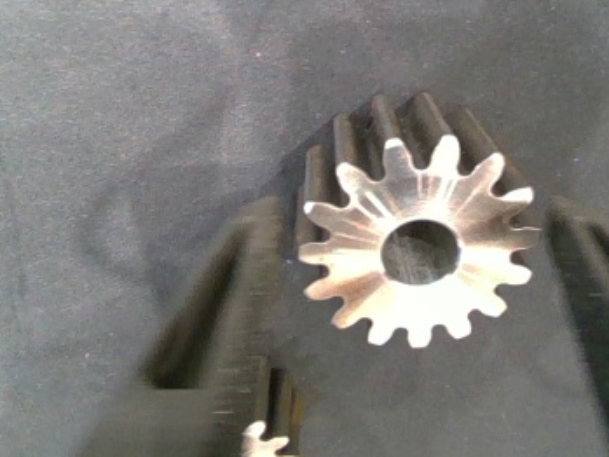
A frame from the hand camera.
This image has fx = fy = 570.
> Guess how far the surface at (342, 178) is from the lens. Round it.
approx. 11 centimeters
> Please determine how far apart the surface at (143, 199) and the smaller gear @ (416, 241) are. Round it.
approx. 7 centimeters
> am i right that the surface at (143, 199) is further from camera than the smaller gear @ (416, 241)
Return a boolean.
true
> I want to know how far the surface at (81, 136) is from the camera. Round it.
approx. 14 centimeters
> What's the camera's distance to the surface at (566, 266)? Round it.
approx. 10 centimeters
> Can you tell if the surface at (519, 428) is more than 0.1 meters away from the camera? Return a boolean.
true
